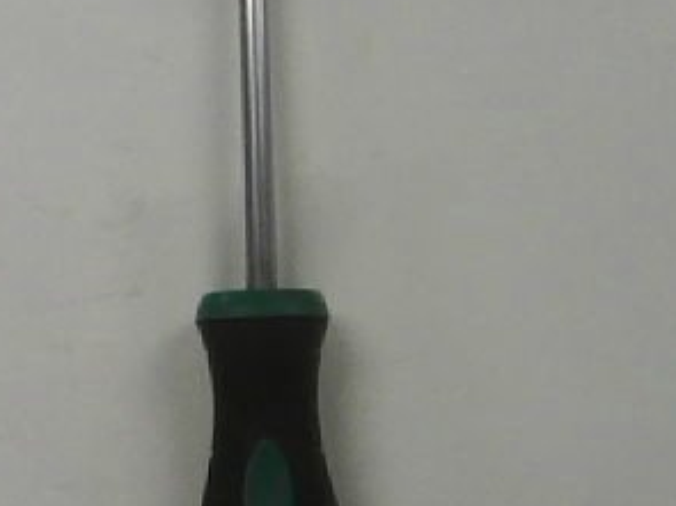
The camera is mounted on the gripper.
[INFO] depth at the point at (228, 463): 20.2 cm
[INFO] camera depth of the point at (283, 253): 23.4 cm
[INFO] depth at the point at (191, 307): 23.2 cm
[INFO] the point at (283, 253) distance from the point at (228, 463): 5.0 cm
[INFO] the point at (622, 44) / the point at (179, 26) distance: 9.1 cm
